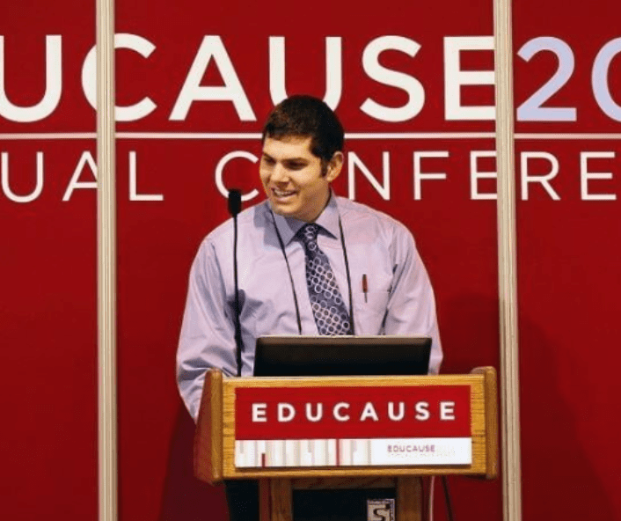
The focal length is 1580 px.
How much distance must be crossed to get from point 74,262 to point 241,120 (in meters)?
0.77

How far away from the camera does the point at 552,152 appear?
18.4 ft

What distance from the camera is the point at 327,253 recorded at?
543cm

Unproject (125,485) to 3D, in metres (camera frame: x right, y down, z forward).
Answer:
(-0.66, 0.80, 5.60)

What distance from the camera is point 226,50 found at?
557 centimetres

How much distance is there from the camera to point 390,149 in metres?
5.61

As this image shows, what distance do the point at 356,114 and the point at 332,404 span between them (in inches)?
54.3

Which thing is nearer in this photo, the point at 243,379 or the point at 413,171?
the point at 243,379

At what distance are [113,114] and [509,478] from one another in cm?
191

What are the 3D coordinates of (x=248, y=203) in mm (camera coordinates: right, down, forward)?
(-220, -201, 5611)

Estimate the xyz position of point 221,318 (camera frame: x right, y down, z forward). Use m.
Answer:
(-0.30, 0.20, 5.38)

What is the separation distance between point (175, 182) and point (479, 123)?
1.10 m

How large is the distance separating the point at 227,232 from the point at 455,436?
129 cm

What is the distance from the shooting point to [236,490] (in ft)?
16.5

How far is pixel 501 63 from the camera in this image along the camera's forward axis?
561 cm

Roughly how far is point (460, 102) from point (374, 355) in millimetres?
1307

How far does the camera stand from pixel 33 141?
18.3 feet

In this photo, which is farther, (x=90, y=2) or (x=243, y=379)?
(x=90, y=2)

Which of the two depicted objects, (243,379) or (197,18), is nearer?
(243,379)

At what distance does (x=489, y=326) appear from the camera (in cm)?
565

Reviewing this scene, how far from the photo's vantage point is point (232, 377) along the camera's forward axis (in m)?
4.91
